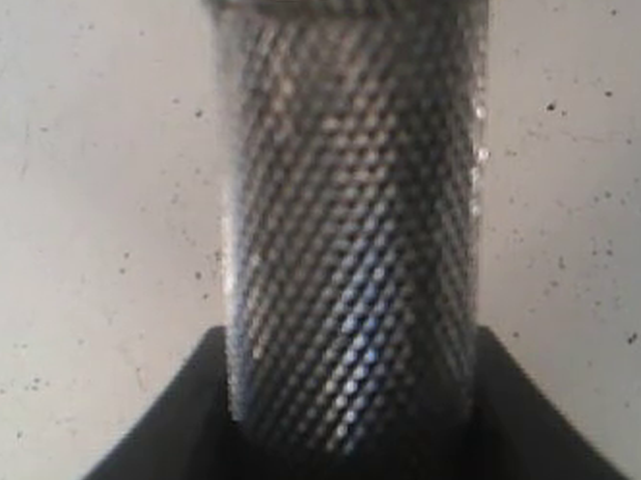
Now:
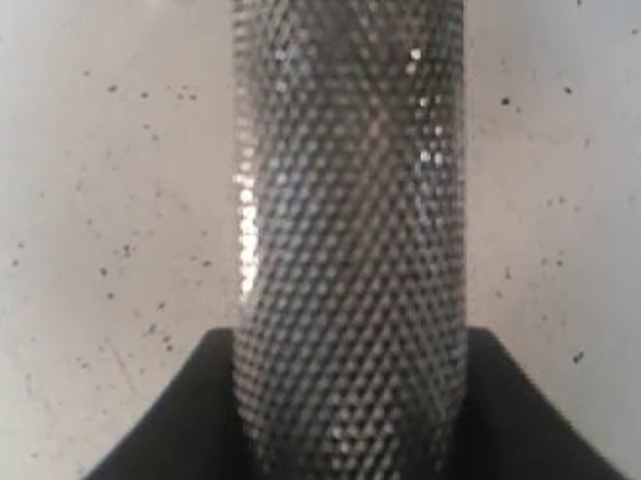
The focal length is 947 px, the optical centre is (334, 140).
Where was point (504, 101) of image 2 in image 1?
[550, 106]
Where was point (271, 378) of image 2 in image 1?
moved
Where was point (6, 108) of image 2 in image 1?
[108, 136]
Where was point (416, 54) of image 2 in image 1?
moved
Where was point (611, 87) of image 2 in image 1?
out of view
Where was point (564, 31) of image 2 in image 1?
[602, 40]
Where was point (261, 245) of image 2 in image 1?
moved
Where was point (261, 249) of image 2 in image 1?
moved
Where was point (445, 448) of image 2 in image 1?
on the gripper
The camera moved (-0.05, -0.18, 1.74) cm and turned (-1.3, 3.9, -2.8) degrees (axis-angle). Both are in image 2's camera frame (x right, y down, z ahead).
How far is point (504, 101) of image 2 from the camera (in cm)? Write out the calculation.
In image 1: (550, 106)
Lens distortion: small
Without the rotation = (550, 106) rotated by (1.3, -3.9, 2.8) degrees = (485, 94)
Parallax in x = 485 - 504 = -19 px
Pixels from centre = 485 - 334 = 151 px
Depth = (focal length * move right - pixels from centre * move ahead) / parallax = (947 * (-0.05) - 151 * 1.74) / (-19) = (-47.35 - 262.74) / (-19) = -310.09 / (-19) = 16.3 cm
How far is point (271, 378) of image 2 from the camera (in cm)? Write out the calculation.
In image 1: it moved, so can't triangulate
Depth ≈ 8.6 cm
